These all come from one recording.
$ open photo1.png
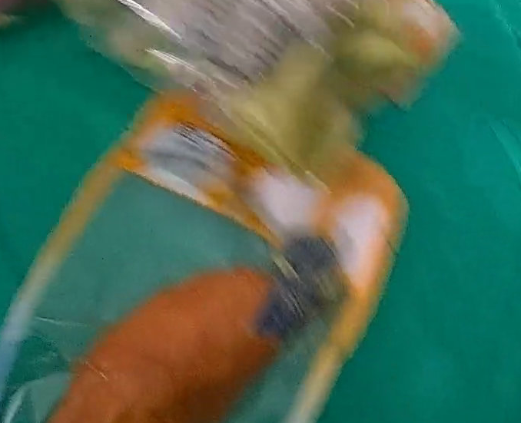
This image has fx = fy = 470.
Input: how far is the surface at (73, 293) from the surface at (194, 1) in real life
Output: 9.6 cm
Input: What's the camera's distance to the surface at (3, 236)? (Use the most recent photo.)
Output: 13.3 cm
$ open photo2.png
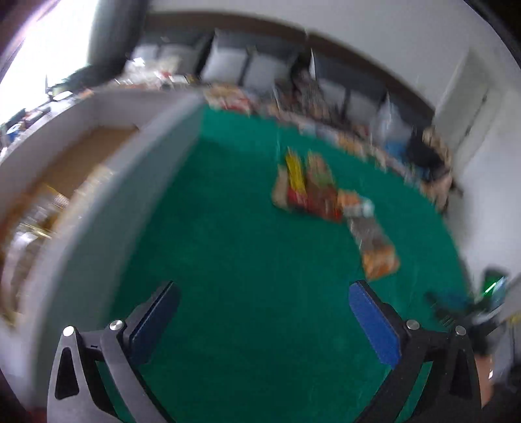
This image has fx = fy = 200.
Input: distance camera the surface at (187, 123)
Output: 28.9 cm
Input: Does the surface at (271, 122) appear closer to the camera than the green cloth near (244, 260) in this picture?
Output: no
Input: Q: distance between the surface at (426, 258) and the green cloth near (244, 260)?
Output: 43.2 cm
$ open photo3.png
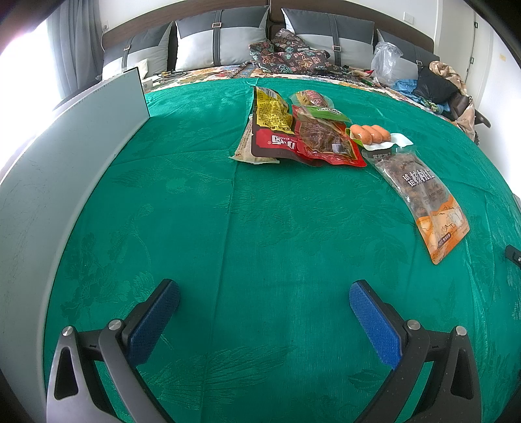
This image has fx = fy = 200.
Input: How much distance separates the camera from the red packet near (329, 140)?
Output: 19.3 cm
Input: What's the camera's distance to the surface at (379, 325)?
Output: 7.1 cm
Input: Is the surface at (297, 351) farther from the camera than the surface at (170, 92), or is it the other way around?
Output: the surface at (170, 92)
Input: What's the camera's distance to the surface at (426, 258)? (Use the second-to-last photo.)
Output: 35.7 cm
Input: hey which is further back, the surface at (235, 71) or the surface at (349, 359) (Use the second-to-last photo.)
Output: the surface at (235, 71)
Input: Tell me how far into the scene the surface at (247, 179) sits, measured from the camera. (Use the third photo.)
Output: 16.9 cm
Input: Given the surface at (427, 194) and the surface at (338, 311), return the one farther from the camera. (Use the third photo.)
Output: the surface at (427, 194)
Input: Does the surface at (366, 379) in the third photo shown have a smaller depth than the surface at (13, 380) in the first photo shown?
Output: yes
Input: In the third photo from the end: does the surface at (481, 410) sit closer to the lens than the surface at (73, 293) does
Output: no
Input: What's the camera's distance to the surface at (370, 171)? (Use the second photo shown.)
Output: 54.6 cm
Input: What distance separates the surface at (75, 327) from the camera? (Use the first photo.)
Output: 12.7 cm
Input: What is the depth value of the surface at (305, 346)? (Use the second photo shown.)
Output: 18.5 cm
